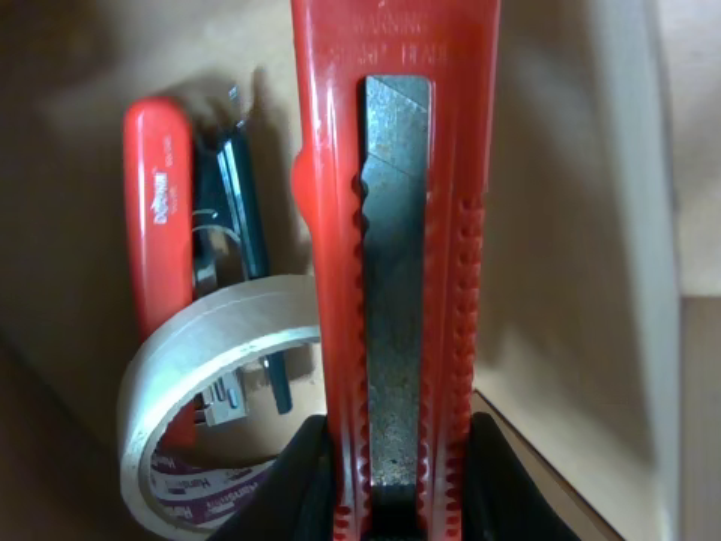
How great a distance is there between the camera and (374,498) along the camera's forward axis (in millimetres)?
89

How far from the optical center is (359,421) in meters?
0.083

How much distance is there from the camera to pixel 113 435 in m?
0.171

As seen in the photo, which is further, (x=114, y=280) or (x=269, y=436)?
(x=269, y=436)

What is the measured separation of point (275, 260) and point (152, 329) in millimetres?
44

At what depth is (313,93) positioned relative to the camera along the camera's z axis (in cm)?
6.5

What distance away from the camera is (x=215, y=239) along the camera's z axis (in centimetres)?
14.5

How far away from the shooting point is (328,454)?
0.269 ft

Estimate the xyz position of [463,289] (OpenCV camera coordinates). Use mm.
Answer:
(16, 3, 75)

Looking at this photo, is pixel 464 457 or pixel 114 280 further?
pixel 114 280

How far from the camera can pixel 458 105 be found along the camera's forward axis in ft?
0.214

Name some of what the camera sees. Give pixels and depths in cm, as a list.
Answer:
- cutter (392, 226): 7.3 cm

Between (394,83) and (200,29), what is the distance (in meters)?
0.096

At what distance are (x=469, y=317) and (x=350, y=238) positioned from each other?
2.3 centimetres

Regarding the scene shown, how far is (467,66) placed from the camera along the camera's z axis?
6.3cm

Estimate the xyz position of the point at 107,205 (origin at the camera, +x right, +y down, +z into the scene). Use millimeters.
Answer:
(-73, -19, 144)

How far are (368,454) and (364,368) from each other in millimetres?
17

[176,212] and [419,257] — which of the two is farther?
[176,212]
